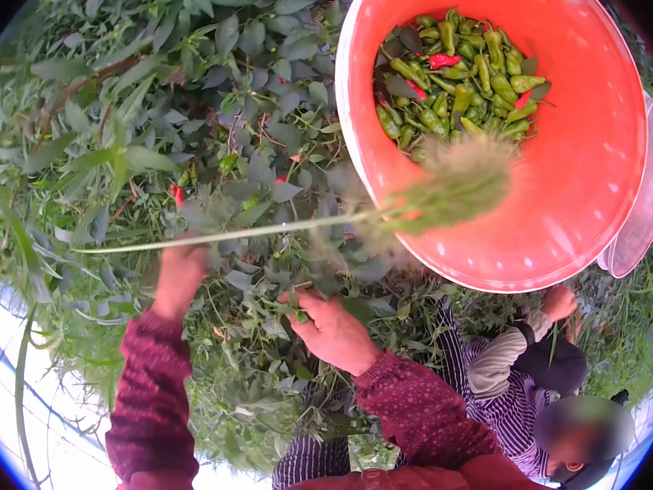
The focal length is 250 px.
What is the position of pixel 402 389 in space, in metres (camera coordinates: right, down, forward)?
(0.082, 0.154, 0.229)

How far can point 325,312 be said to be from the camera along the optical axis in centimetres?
27.2

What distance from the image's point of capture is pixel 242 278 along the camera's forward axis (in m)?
0.359

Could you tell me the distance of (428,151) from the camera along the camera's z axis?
1.098ft

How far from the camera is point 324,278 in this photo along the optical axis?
0.283m

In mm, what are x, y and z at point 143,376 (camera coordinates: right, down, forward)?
(-209, 151, 202)

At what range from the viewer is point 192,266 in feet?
0.906

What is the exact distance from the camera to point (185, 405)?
24.0 centimetres

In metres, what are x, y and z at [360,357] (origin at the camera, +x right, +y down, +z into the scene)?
(0.038, 0.124, 0.258)

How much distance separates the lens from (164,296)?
9.81 inches

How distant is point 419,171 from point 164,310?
38.3cm

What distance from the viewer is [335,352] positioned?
0.859ft

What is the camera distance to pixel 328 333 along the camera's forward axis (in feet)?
0.872
